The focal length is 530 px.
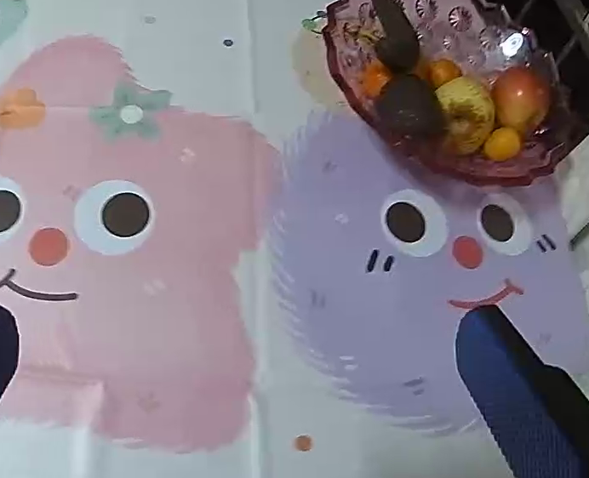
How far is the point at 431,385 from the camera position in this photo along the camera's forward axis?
41.4 centimetres

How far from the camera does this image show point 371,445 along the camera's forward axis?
386mm

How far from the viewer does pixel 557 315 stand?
0.463m

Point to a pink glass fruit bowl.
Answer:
[533, 172]

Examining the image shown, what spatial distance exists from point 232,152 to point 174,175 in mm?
58

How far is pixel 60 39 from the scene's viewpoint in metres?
0.479

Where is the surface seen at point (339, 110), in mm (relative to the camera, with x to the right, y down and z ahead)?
(46, -127, 510)

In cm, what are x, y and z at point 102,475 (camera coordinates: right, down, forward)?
(-13.2, 17.7, 33.6)

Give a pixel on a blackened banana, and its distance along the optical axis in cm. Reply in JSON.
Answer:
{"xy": [394, 31], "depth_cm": 48.0}

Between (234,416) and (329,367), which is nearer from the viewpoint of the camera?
(234,416)

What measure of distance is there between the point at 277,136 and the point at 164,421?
0.272 metres

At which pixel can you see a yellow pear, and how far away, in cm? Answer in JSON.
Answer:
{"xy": [466, 112], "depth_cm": 45.2}

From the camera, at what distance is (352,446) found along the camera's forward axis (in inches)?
15.07

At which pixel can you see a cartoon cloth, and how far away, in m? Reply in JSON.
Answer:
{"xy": [150, 350], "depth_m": 0.381}

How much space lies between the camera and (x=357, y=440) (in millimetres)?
386

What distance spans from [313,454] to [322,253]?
0.166 meters

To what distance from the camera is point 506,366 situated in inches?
3.84

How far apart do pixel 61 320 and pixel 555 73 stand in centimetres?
54.2

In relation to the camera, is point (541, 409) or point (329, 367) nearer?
point (541, 409)

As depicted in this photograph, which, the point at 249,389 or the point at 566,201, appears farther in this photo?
the point at 566,201

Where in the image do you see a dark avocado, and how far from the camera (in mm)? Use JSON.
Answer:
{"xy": [409, 104], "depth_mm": 419}

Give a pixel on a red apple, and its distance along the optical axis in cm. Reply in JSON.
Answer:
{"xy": [522, 98], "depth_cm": 46.0}

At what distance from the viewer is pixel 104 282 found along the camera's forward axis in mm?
394
